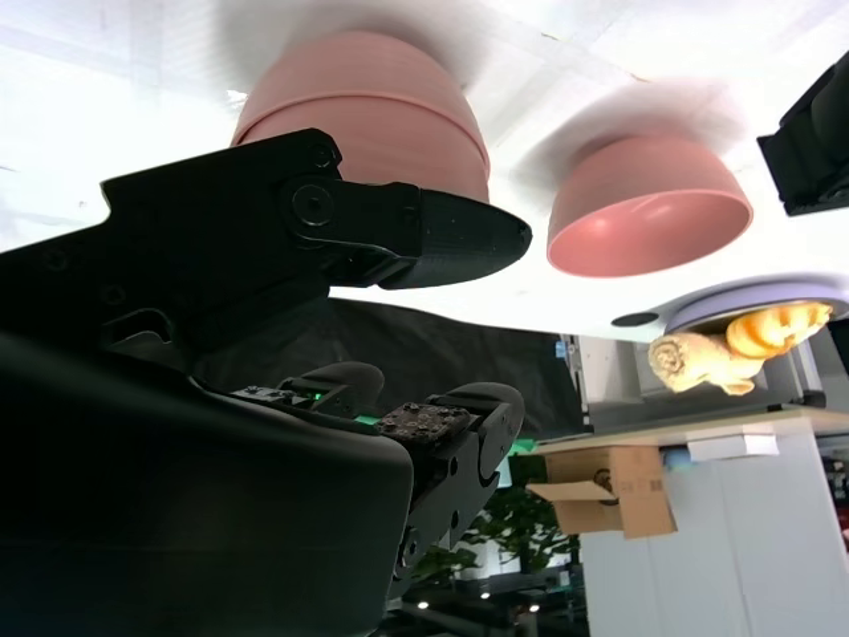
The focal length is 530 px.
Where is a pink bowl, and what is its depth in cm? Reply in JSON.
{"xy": [679, 211], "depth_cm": 35.3}
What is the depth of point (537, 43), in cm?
25.2
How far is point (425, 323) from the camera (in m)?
0.868
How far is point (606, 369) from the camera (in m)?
1.591
